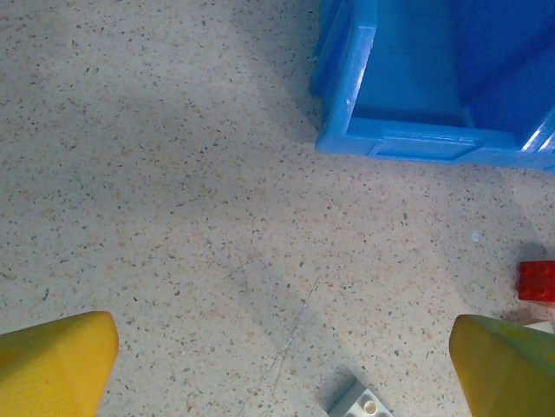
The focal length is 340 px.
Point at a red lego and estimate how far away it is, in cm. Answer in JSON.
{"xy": [536, 284], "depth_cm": 26.0}
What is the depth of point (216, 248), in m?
0.247
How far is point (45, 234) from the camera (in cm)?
23.2
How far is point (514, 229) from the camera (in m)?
0.286
